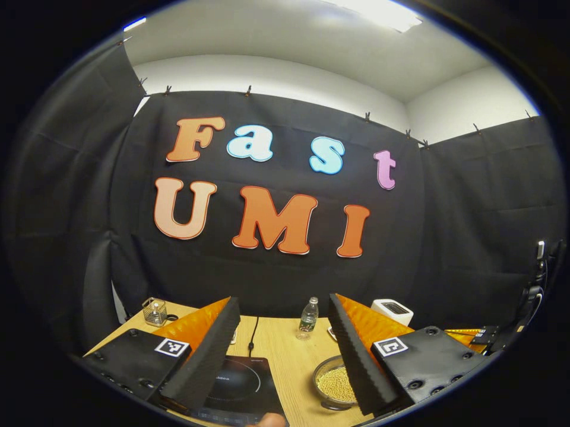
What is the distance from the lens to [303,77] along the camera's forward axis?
141.7 cm

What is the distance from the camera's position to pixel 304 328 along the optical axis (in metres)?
0.60

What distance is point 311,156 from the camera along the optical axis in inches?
35.85

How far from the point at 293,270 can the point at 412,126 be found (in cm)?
214.7

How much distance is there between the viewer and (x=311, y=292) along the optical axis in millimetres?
873

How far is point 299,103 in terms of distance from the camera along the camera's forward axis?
92.3cm

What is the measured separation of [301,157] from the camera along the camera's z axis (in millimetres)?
905

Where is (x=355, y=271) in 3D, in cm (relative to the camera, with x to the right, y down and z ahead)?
(37.0, 34.4, 89.7)

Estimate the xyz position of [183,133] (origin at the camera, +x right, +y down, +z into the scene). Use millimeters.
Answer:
(-527, -477, 812)

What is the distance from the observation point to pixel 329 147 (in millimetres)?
923

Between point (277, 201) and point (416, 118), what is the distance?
2.01 metres

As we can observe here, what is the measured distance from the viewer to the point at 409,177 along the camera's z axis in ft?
3.21

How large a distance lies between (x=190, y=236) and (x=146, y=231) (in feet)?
0.86

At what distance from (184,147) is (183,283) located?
30.82 inches

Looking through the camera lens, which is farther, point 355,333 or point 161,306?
point 161,306

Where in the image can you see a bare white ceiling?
(281, 41)

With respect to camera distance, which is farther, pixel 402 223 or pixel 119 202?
pixel 402 223

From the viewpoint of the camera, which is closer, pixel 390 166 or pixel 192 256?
pixel 192 256
